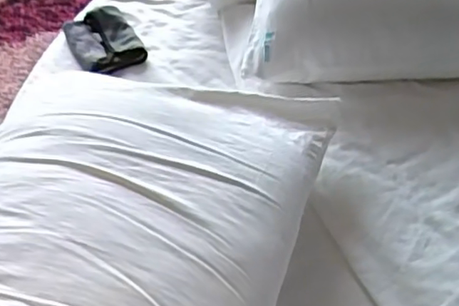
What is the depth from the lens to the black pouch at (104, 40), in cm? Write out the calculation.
Opposite edges: (88, 11), (119, 70)
Actual size across the line of sight ≈ 11.6 cm
Apparent size = √((119 − 88)² + (70 − 11)²) = 67 px
Focal length ≈ 560 px
Depth = focal length × actual size / apparent size = 560 × 11.6 / 67 = 97.0 cm
